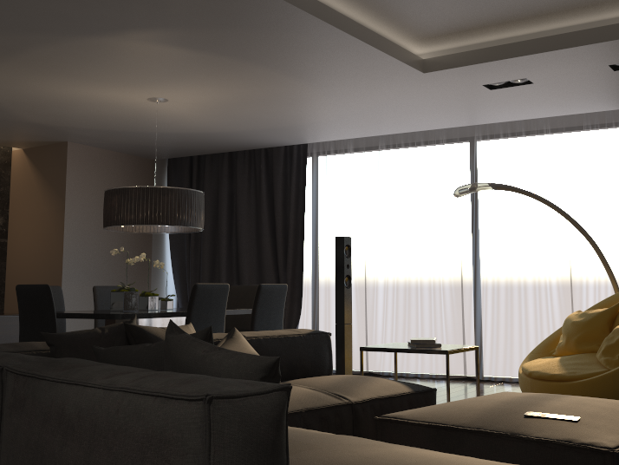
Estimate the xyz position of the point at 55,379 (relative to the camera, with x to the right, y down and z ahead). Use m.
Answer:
(-0.73, 0.42, 2.27)

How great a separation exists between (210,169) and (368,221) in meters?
2.13

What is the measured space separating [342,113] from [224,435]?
210 inches

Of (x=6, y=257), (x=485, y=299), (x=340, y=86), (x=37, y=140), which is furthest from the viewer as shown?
(x=6, y=257)

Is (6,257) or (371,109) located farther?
(6,257)

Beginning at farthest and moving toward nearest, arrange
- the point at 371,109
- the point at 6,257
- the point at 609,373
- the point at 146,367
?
1. the point at 6,257
2. the point at 371,109
3. the point at 609,373
4. the point at 146,367

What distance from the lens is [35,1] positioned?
423cm

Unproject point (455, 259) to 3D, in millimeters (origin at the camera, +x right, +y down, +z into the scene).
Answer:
(1511, 282, 7835)

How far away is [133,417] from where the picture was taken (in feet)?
6.34

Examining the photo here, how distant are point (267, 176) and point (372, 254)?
1.56 m

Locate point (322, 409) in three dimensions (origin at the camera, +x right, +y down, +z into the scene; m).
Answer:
(0.06, 0.80, 3.52)

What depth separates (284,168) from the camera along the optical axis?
873cm

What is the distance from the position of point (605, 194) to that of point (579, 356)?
260cm

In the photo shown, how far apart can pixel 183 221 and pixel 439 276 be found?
120 inches

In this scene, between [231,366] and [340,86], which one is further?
[340,86]

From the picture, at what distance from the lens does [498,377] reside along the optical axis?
7530mm

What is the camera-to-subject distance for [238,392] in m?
1.83

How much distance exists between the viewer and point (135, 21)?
453 cm

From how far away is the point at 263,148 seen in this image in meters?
8.83

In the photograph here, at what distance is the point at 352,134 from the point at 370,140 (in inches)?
26.6

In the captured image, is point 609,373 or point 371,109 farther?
point 371,109

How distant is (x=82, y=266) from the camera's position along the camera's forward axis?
27.4ft

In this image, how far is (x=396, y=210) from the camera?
27.0 feet
